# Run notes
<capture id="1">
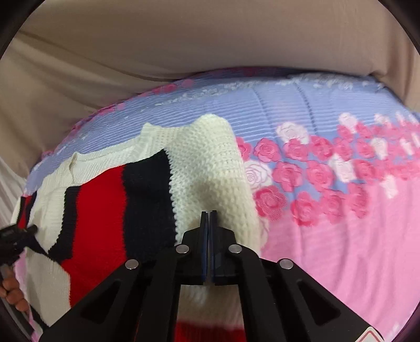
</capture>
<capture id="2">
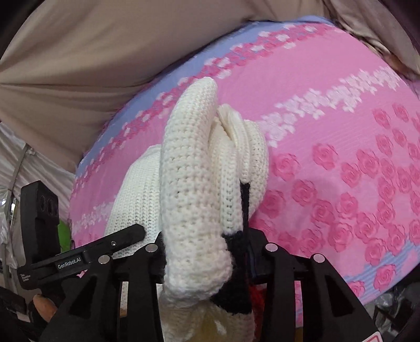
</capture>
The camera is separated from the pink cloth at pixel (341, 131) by 17.2 centimeters.
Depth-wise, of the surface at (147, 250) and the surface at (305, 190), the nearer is the surface at (147, 250).
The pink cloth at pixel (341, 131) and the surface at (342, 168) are 5.9 centimeters apart.
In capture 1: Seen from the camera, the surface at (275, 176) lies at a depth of 15.1 centimeters.
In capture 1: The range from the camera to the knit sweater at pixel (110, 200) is 14.9 centimeters.
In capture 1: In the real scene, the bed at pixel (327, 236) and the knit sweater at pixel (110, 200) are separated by 21.5 centimeters, point to point.
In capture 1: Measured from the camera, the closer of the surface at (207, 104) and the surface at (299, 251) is the surface at (299, 251).
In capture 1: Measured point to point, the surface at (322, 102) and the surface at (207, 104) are 18.3 centimeters apart.
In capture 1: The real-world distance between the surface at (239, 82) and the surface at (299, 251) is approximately 28.7 centimeters.
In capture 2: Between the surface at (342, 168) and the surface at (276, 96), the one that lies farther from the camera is the surface at (276, 96).
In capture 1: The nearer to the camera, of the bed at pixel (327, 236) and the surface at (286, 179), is the bed at pixel (327, 236).
